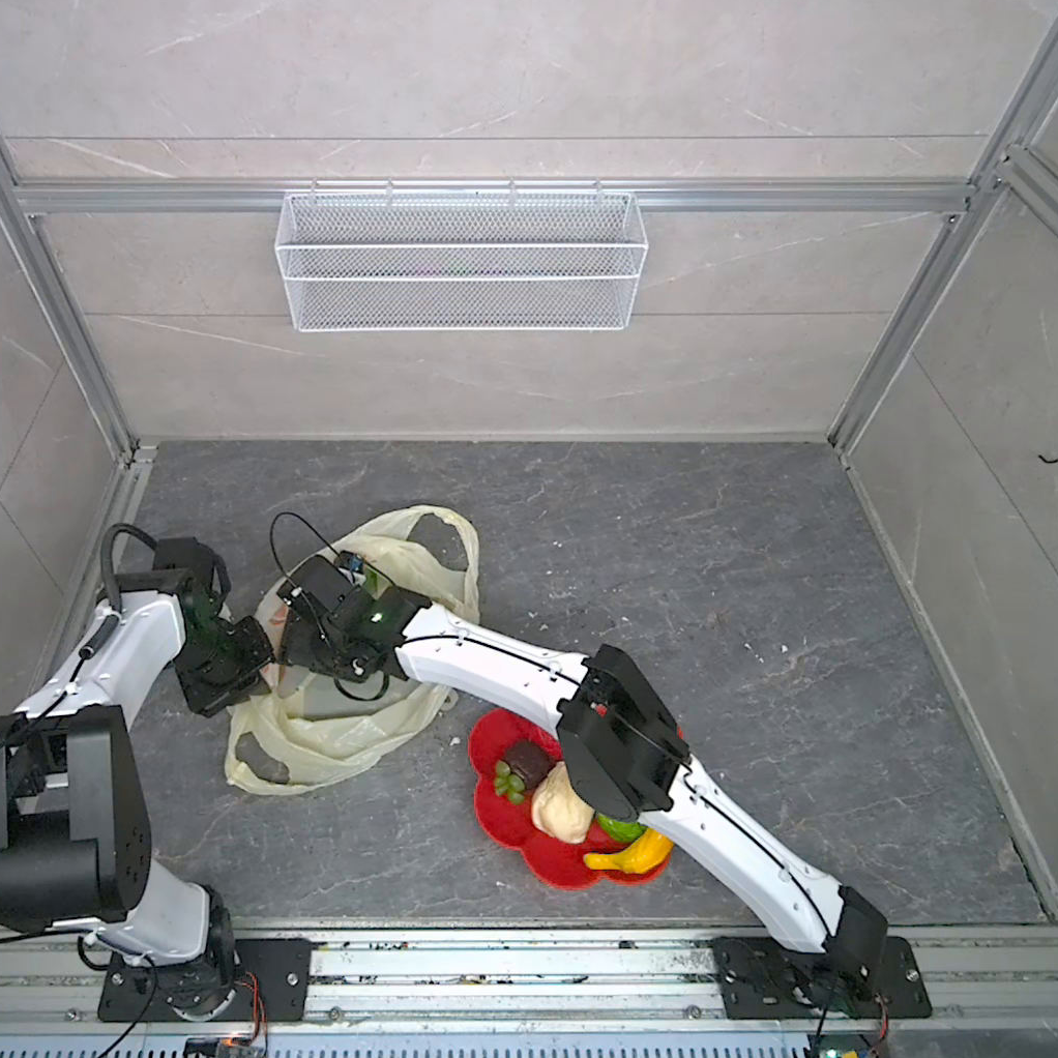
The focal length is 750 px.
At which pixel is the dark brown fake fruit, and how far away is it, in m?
(531, 759), 0.840 m
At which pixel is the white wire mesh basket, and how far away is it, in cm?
(340, 272), 95.2 cm
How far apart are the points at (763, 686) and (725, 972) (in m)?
0.337
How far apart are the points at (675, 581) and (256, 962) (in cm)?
69.1
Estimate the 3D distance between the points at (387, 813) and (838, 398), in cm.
93.8
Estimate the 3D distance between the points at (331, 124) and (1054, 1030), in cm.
120.5
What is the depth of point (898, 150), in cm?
91.0
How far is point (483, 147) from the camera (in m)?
0.898
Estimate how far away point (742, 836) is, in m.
0.648
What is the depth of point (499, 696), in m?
0.671
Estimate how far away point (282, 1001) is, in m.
0.735
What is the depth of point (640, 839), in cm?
77.4
